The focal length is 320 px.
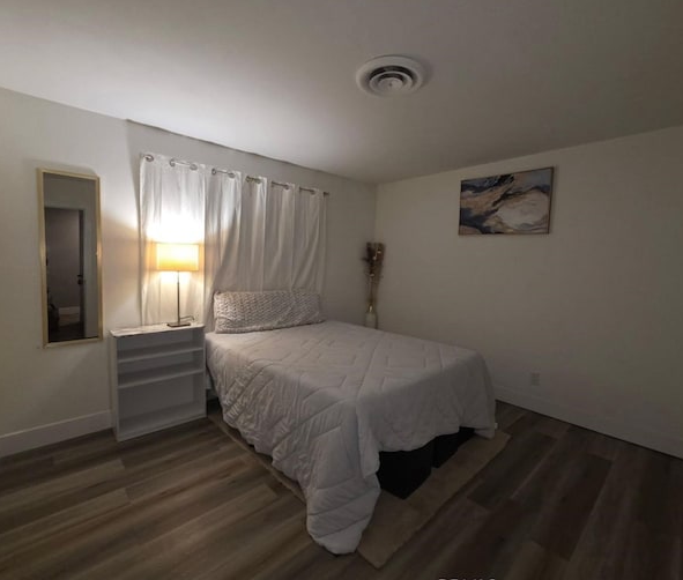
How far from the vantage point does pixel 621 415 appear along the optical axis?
8.44 ft

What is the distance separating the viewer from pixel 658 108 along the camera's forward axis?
202cm

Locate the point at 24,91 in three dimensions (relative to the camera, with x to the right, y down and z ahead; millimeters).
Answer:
(-2073, -1305, 2090)

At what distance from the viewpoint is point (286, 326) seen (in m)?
3.26

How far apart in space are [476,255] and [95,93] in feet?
11.4

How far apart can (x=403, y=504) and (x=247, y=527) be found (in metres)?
0.85

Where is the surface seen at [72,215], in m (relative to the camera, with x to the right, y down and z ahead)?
(-1.95, -0.55, 2.33)

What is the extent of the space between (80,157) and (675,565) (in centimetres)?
423

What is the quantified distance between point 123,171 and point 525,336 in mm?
3825

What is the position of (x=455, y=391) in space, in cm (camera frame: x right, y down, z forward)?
(78, 68, 216)

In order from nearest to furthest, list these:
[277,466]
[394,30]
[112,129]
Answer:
[394,30] < [277,466] < [112,129]

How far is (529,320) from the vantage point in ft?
10.0

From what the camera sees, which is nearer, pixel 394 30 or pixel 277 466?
pixel 394 30

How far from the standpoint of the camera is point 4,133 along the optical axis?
2.07 meters

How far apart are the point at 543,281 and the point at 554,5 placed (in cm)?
226

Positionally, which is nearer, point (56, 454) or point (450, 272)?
point (56, 454)

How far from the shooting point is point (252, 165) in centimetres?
319

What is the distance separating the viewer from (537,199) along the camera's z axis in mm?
2926

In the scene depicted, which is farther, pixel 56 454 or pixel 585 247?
pixel 585 247

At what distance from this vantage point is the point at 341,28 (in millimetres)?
1432

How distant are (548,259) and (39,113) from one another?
13.6 feet

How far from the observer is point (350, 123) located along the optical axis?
240 centimetres

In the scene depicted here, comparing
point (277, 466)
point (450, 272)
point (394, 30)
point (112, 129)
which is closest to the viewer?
point (394, 30)
